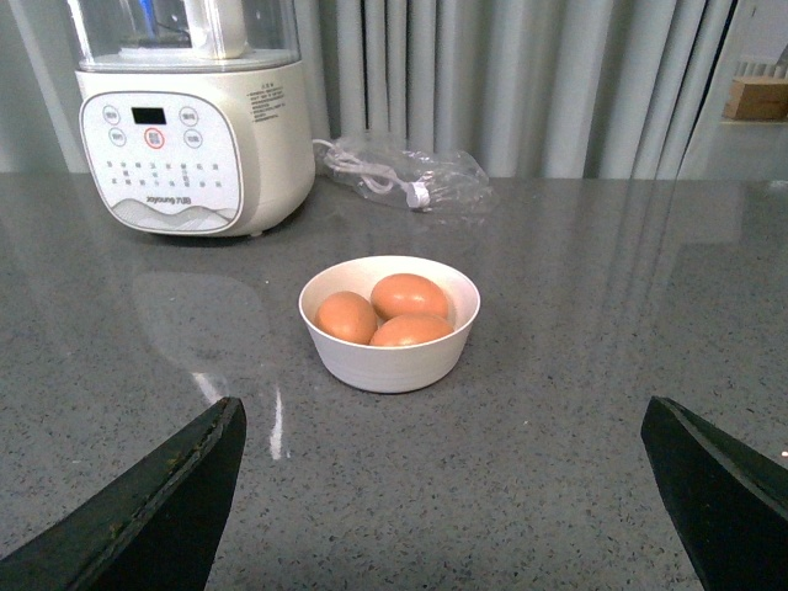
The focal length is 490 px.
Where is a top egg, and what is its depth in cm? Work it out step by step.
Pixel: (400, 294)
Endpoints: (371, 297), (444, 295)
Apparent size = √((444 - 371)² + (297 - 295)²) = 73 px
True size ≈ 5.4 cm
Distance from the camera = focal length × true size / apparent size = 490 × 5.4 / 73 = 36.2 cm
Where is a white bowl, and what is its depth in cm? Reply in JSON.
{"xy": [387, 369], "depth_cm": 29.2}
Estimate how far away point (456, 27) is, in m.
0.613
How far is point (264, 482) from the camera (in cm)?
25.5
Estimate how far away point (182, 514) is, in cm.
7.9
